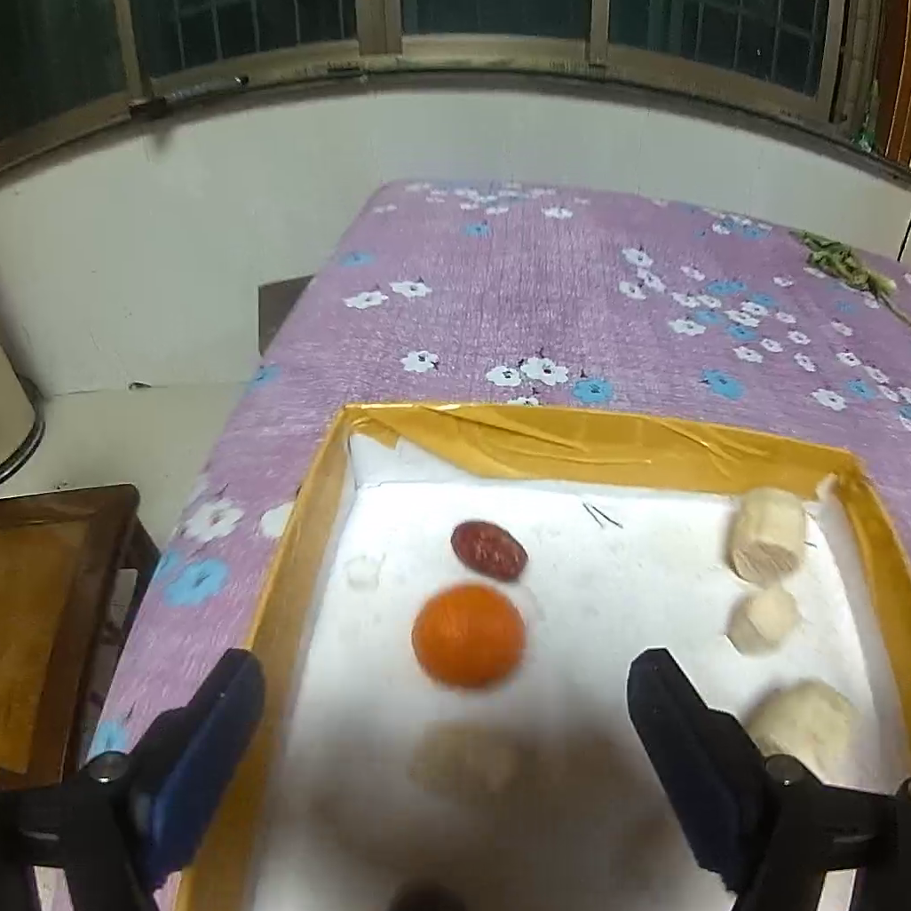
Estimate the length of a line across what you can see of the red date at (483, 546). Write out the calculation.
Physical size ≈ 3.0 cm
Endpoints: (453, 529), (524, 569)
Size in pixels = sqrt((524 - 453)^2 + (569 - 529)^2) = 81 px
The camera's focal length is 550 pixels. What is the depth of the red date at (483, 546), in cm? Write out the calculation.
Depth = focal length * physical size / size in pixels = 550 * 3.0 / 81 = 20.4 cm
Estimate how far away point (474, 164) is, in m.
1.014
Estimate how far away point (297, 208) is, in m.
1.099
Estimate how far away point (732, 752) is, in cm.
7.3
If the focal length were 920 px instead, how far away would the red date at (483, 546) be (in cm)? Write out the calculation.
Depth = focal length * physical size / size in pixels = 920 * 3.0 / 81 = 34.1 cm
